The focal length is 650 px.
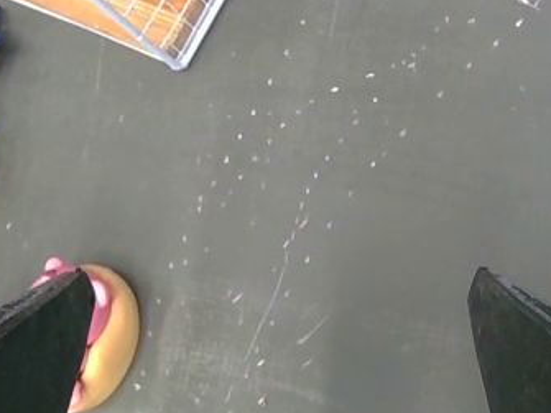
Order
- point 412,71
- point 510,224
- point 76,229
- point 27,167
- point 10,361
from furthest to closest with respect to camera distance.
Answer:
point 27,167 > point 76,229 > point 412,71 > point 510,224 > point 10,361

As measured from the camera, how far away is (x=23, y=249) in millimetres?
315

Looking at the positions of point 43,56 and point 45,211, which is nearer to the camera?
point 45,211

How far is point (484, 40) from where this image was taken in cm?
24.9

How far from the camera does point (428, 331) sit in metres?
0.230

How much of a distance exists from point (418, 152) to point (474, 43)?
0.049m

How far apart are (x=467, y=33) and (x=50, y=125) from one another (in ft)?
0.678

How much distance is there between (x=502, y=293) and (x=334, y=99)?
0.154 m

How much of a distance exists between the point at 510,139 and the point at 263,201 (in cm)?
10.1

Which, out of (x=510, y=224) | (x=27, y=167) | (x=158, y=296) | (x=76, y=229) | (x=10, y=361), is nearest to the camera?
(x=10, y=361)

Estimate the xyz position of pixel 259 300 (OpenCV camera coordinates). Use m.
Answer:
(-0.006, 0.037, 0.260)

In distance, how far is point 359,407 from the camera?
0.765 ft

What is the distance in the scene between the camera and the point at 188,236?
0.280m

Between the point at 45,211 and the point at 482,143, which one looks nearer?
the point at 482,143

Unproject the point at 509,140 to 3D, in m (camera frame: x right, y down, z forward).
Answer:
(0.087, -0.024, 0.236)

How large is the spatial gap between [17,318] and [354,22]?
0.670 feet

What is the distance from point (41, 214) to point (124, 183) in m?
0.048

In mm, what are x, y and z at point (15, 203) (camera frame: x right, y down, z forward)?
(-129, -2, 325)

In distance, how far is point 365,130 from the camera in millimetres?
260

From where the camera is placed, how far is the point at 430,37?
25.9 cm

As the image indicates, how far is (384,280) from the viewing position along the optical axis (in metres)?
0.241

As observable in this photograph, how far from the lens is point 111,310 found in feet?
0.858

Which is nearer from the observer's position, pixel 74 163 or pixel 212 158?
pixel 212 158
